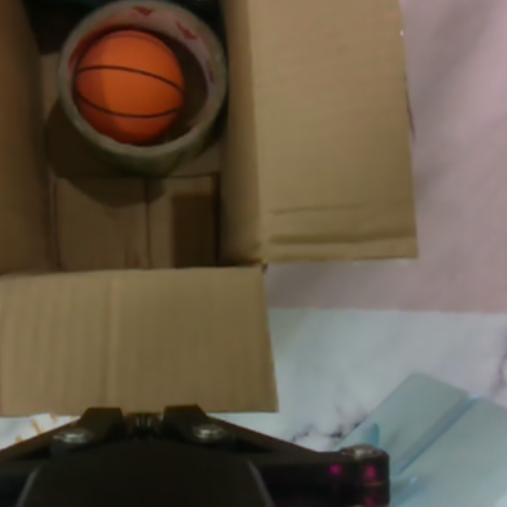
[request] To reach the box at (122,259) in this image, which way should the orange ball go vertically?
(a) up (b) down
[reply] (b)
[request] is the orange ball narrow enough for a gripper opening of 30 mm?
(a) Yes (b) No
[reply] (b)
